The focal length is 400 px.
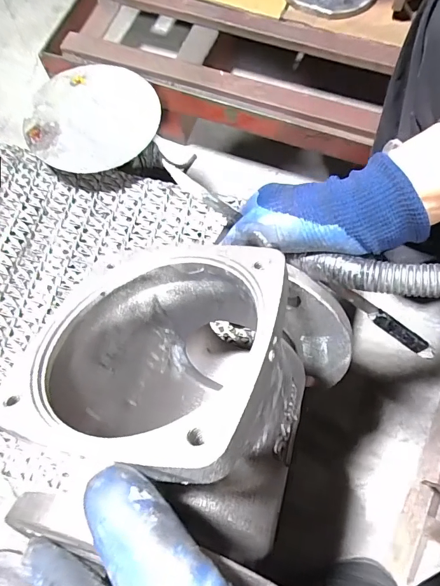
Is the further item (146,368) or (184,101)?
(184,101)

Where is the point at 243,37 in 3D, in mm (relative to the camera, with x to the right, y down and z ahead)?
(42, -467, 726)

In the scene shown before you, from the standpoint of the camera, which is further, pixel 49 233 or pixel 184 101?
pixel 184 101

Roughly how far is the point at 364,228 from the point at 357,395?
0.415 m

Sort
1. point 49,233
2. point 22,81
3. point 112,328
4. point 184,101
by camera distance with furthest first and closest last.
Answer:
point 22,81 → point 184,101 → point 49,233 → point 112,328

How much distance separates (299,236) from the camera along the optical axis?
10.23 inches

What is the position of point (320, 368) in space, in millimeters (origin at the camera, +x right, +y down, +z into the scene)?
(86, 65, 338)

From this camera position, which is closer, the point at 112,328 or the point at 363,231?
the point at 363,231

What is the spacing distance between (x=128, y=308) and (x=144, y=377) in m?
0.059

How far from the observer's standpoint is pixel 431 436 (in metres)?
0.552

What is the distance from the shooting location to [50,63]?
2.167ft

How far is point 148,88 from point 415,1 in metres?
0.526

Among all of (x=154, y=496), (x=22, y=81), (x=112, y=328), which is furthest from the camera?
(x=22, y=81)

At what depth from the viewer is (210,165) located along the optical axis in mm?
756

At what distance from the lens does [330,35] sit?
0.690 metres

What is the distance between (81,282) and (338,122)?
476 millimetres

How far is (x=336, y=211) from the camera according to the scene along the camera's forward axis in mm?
251

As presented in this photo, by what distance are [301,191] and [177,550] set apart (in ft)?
0.705

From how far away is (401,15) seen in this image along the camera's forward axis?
0.689 m

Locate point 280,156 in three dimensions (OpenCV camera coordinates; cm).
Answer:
(11.3, -25.7, 75.0)

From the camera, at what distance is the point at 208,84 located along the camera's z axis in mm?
659

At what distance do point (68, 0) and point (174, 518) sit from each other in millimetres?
1110

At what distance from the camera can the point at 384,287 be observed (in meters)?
0.248
